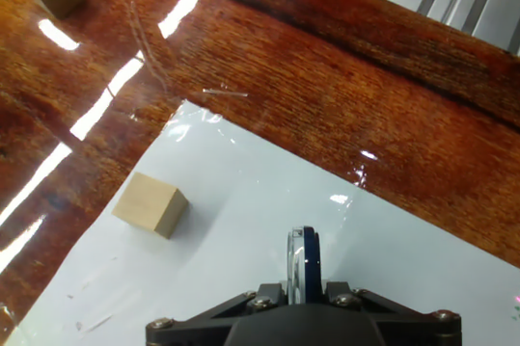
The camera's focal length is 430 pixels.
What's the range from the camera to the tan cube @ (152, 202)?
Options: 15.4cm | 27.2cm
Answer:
27.2cm
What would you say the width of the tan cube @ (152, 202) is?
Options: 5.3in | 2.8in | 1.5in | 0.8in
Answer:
1.5in
